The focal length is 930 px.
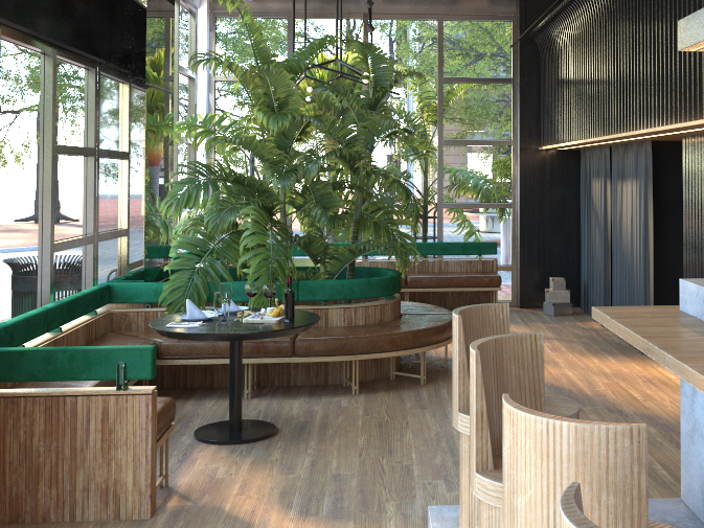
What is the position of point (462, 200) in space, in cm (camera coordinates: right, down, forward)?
(143, -82, 1196)

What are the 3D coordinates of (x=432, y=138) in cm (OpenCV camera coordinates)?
(103, -161, 1189)

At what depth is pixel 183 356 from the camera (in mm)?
7310

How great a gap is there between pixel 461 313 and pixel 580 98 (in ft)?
19.1

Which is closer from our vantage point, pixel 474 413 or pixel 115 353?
pixel 474 413

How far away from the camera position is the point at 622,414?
21.7ft

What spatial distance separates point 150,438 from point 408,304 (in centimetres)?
433

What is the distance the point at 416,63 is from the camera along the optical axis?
11809 millimetres

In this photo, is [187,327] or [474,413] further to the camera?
[187,327]

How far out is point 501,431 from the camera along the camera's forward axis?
3395 millimetres

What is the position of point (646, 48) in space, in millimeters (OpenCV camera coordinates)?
(2267, -1649, 6843)

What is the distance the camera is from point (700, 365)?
3147 mm

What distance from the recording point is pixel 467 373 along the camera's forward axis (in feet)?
13.0

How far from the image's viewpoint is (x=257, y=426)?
653 centimetres

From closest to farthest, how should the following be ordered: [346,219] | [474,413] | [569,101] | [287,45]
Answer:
[474,413] → [346,219] → [569,101] → [287,45]

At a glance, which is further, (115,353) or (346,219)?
(346,219)

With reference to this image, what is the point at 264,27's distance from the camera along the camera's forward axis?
466 inches

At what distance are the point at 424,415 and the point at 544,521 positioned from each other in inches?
176

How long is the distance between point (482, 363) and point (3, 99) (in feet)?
13.3

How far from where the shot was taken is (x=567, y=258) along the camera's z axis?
11.8 m

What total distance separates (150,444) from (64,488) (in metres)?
0.46

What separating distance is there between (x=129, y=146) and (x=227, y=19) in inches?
181

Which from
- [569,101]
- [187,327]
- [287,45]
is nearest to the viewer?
[187,327]
